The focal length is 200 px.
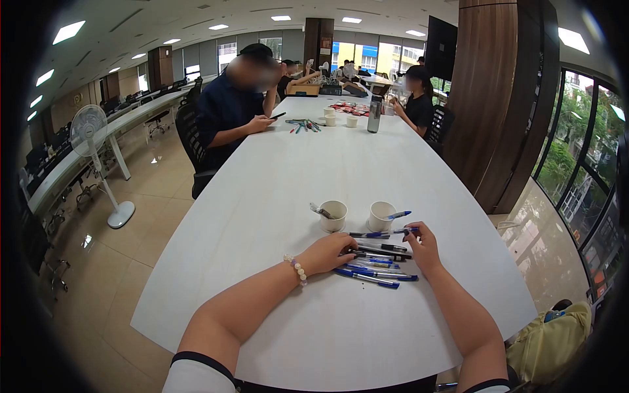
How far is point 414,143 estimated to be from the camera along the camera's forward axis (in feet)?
3.27

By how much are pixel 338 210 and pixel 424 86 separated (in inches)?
52.18

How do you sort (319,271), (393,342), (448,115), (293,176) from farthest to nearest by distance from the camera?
(448,115)
(293,176)
(319,271)
(393,342)

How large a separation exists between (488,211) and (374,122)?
1492 mm

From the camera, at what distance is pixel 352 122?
3.657 ft

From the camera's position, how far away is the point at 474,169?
1309 millimetres

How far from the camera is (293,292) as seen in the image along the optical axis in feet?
1.14

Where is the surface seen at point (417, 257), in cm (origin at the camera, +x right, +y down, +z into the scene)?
(19.7, 15.9, 37.1)

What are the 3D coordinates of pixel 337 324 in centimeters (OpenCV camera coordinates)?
(2.4, 24.9, 28.9)

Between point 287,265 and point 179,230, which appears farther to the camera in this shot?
point 179,230

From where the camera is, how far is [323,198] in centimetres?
59.6

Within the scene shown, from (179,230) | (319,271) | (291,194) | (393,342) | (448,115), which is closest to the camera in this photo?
(393,342)

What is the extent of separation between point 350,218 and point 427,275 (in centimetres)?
25.5

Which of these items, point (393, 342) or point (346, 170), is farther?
point (346, 170)

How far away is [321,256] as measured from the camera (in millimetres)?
363

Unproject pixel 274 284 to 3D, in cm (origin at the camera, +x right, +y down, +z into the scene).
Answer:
(-8.5, 17.5, 30.7)

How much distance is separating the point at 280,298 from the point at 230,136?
0.86 meters

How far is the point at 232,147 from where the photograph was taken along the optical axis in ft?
3.91

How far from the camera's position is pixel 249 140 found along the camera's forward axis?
906mm

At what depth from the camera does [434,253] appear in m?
0.36

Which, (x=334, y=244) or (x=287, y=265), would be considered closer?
(x=287, y=265)

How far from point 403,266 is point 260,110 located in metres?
1.13

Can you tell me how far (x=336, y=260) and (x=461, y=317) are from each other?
284 mm
